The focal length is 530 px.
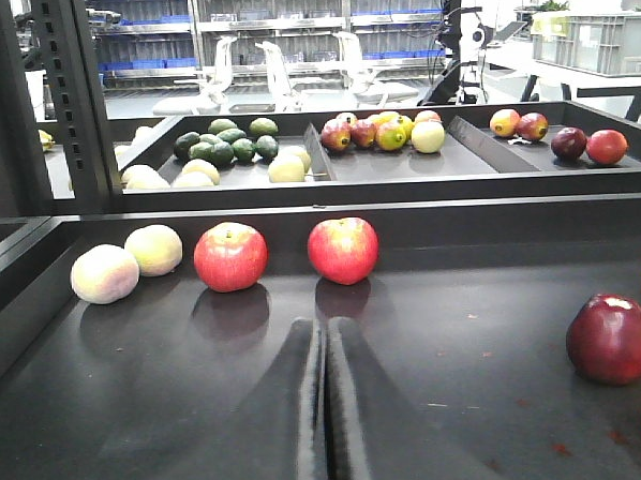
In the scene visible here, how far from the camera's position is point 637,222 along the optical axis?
833mm

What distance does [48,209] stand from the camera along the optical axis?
912 millimetres

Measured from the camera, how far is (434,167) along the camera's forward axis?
125.7 centimetres

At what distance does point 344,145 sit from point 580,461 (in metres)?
1.042

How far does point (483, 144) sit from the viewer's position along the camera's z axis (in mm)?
1319

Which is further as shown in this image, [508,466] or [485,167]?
[485,167]

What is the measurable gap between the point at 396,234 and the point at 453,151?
0.630 meters

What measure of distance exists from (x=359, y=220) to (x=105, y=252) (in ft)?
1.125

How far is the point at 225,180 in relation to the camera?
1206 millimetres

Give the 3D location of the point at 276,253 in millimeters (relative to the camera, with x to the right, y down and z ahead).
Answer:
(-72, 22, 845)

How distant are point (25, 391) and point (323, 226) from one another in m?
0.396

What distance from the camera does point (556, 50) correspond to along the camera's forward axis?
240.8 centimetres

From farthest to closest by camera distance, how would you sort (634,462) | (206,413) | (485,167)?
(485,167) > (206,413) > (634,462)

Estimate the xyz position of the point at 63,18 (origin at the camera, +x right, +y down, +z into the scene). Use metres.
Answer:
(-0.359, -0.310, 0.742)

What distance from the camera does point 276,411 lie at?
3.12 inches

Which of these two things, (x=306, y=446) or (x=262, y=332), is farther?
(x=262, y=332)

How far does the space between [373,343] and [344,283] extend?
136mm

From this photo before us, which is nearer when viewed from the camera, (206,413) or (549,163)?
(206,413)

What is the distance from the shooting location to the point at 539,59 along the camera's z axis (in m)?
2.584

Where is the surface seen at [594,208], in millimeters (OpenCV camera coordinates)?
(422, -49, 822)

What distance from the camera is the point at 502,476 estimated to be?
436 millimetres

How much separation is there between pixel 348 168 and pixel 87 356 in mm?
792

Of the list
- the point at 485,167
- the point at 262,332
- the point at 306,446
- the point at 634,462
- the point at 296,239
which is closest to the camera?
the point at 306,446
